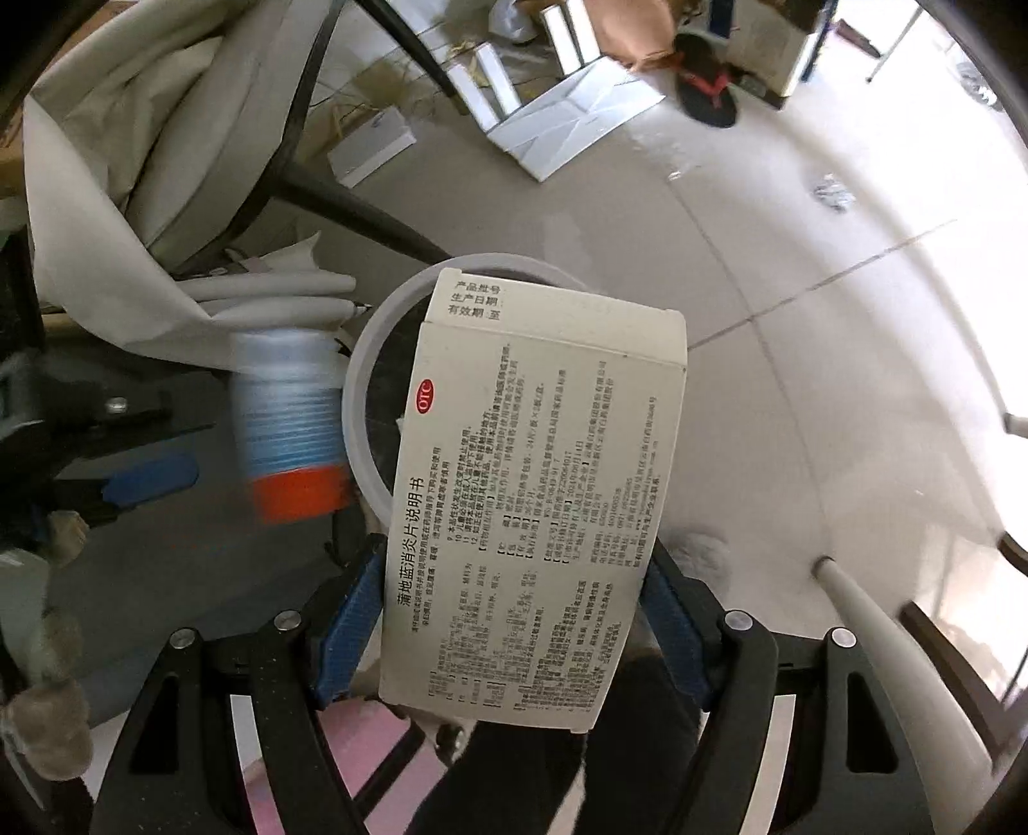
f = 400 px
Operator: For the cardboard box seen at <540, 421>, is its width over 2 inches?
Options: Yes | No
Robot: Yes
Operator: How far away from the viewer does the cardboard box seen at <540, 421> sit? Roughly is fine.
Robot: 4 inches
